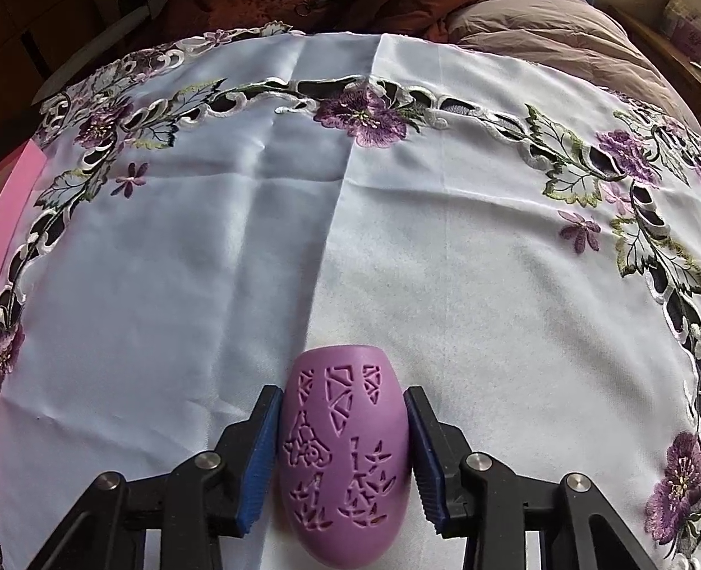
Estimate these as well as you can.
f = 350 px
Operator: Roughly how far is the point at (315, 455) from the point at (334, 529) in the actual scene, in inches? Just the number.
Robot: 0.9
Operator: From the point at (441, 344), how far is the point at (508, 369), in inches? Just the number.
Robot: 1.2
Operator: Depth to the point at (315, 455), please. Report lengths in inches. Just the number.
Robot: 3.6
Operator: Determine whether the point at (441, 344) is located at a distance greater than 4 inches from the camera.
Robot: yes
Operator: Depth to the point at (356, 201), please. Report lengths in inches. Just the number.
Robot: 6.4
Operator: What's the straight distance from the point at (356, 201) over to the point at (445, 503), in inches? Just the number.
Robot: 5.3
